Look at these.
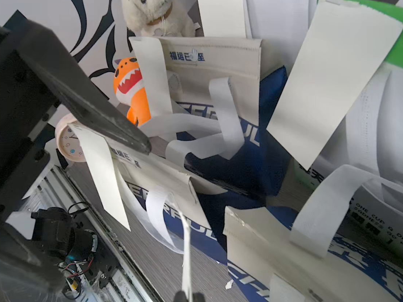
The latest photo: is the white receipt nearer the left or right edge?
Right
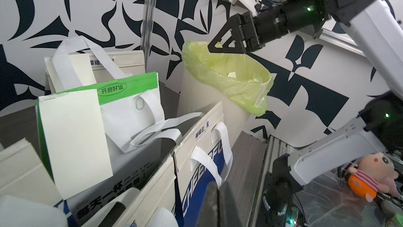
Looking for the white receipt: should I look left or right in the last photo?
Left
